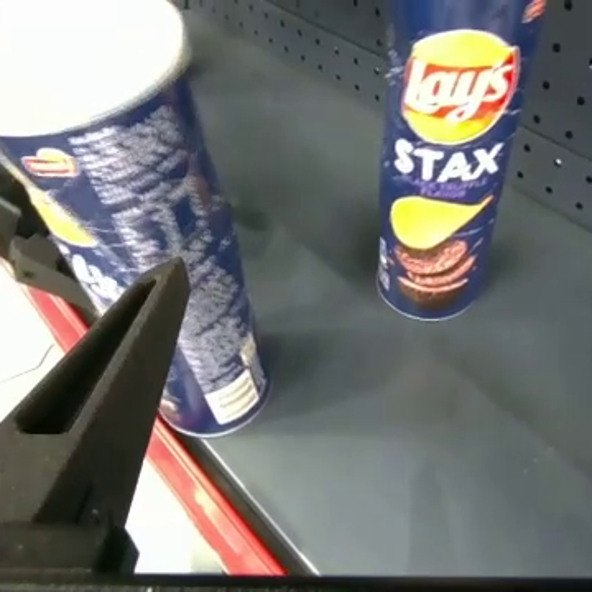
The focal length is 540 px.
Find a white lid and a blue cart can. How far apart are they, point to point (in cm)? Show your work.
White lid: at (37, 64), depth ~ 13.3 cm
Blue cart can: at (461, 41), depth ~ 18.1 cm
Gap in the image plane ~ 11.9 cm
Depth gap = 18.1 - 13.3 = 4.8 cm
Distance = sqrt(gap in the image plane**2 + depth gap**2) = sqrt(11.9**2 + 4.8**2) = 12.8 cm
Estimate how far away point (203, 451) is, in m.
0.28
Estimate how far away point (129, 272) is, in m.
0.17
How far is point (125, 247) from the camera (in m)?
0.16
